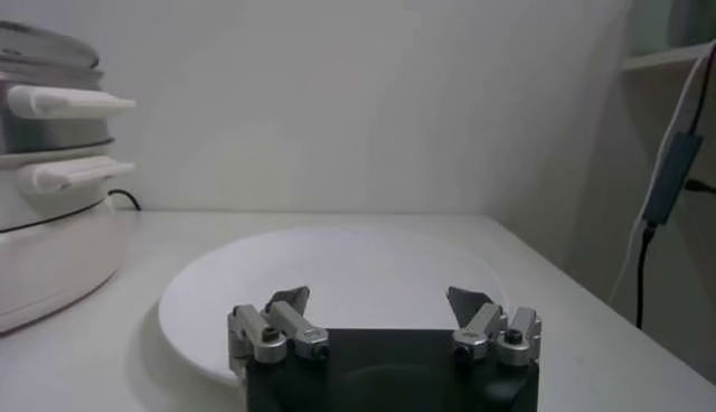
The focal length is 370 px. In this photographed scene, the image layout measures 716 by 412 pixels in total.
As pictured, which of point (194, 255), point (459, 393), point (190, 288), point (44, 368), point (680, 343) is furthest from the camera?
point (680, 343)

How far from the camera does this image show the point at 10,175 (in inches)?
11.24

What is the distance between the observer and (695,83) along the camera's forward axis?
492 millimetres

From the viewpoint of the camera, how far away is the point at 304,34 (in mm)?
594

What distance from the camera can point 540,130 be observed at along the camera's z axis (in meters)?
0.651

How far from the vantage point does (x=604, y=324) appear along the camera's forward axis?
345 millimetres

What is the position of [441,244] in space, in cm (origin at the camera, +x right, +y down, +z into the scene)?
(9.7, 4.5, 45.1)

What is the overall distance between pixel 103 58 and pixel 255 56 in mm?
252

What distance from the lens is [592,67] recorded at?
2.042 ft

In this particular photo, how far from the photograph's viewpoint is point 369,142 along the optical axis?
2.121 ft

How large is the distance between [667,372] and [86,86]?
56.7 cm

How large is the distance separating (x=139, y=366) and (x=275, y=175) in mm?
424

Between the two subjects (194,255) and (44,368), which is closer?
(44,368)

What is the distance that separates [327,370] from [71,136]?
13.20 inches

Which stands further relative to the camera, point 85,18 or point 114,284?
point 85,18

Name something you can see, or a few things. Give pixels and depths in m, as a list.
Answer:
- steamer (45, 225): 0.313 m
- plate (337, 269): 0.433 m

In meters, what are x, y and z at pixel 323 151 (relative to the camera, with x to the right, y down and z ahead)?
(-0.068, -0.099, 0.649)

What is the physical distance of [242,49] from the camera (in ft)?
1.971
